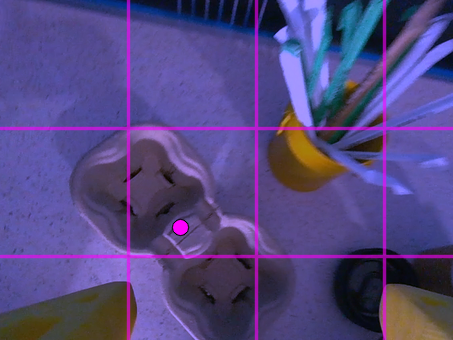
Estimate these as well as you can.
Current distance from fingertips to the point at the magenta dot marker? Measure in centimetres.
18.5
